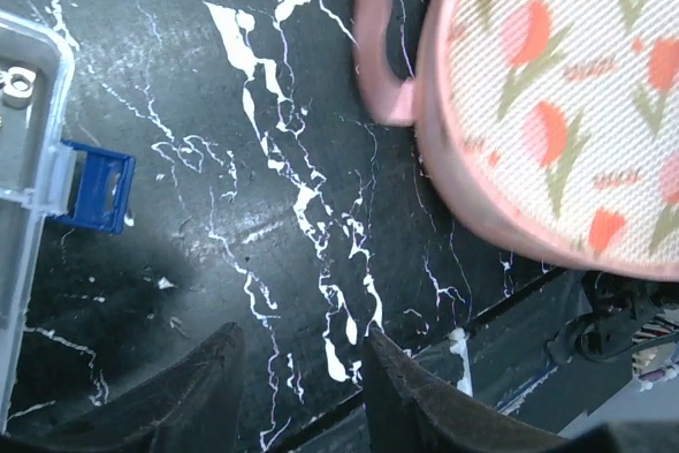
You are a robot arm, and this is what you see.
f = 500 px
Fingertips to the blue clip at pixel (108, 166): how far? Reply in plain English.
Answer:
Around 8.4 centimeters, I'd say.
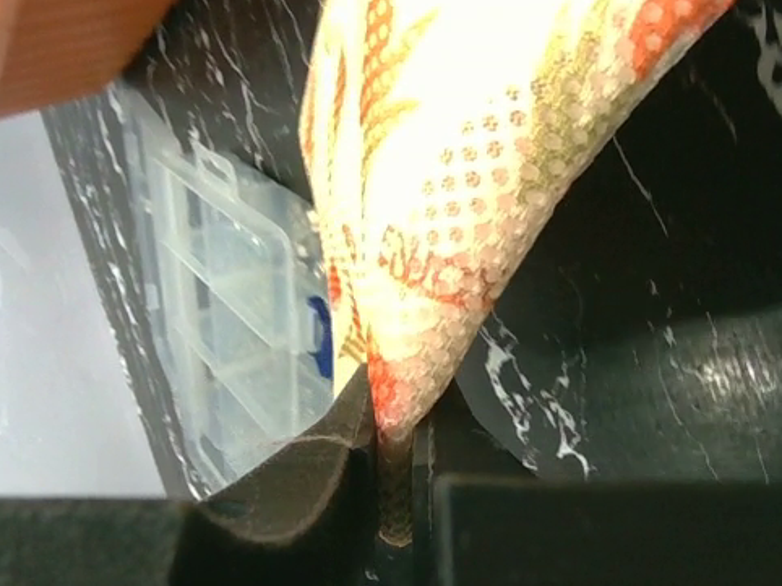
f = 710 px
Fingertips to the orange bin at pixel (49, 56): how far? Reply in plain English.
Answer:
Around 32.0 centimeters, I'd say.
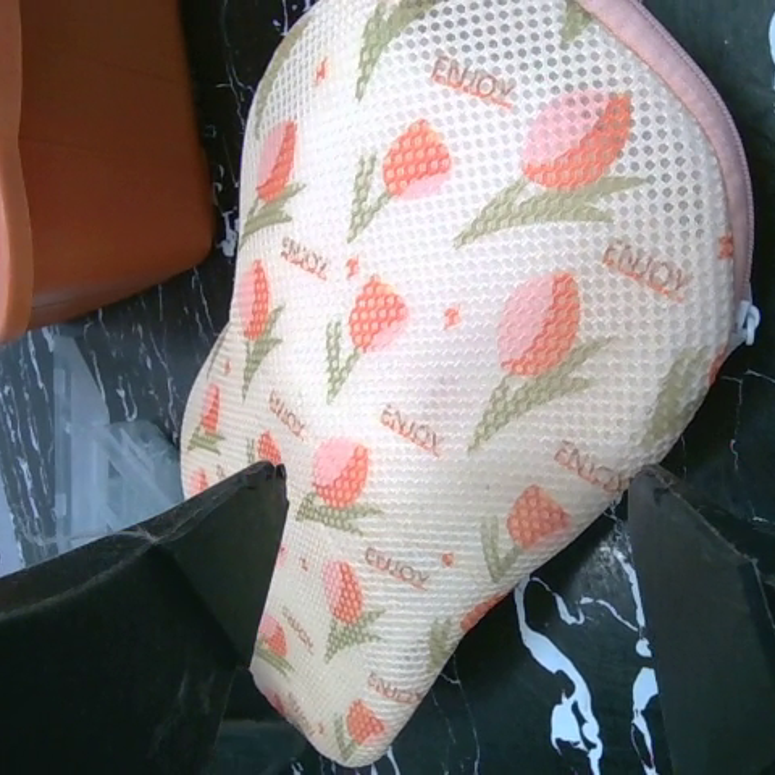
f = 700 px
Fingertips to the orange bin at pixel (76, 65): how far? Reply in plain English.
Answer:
Around 27.0 centimeters, I'd say.
